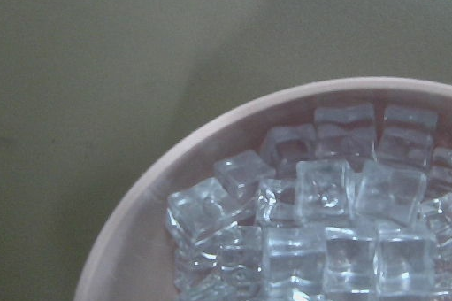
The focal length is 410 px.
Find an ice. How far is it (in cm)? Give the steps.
Pixel: (391, 192)
Endpoints: (358, 187), (420, 200)
Size in pixels = √((420 − 358)² + (200 − 187)²) = 63 px
Actual size ≈ 2.7 cm
Distance = focal length × actual size ÷ size in pixels = 410 × 2.7 ÷ 63 = 17.6 cm
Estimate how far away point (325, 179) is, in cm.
16.7
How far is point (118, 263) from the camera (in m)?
0.151
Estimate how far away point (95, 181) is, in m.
0.231
